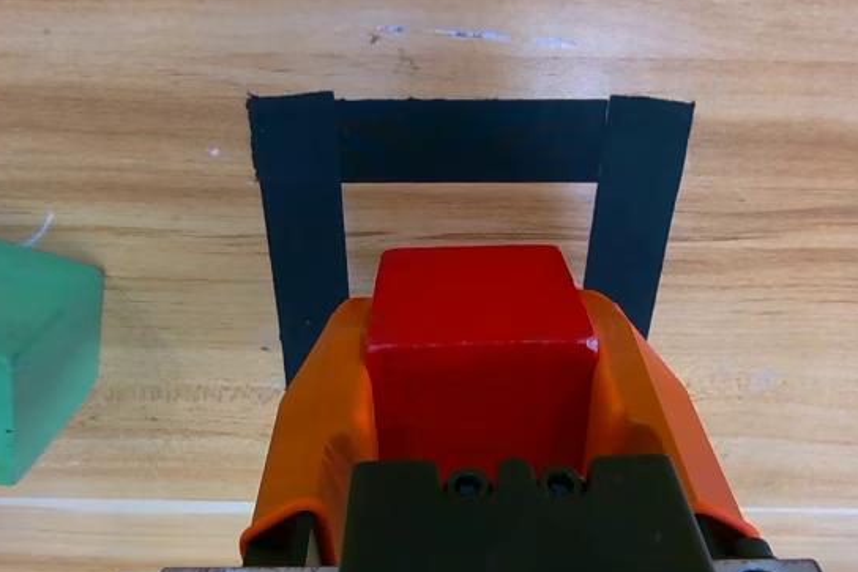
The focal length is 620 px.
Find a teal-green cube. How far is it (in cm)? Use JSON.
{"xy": [2, 349], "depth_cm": 12.9}
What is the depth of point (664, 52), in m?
0.14
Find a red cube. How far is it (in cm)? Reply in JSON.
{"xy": [478, 333], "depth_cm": 11.3}
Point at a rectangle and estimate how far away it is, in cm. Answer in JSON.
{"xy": [475, 141], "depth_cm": 14.6}
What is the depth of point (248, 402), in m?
0.18
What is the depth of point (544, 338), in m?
0.11
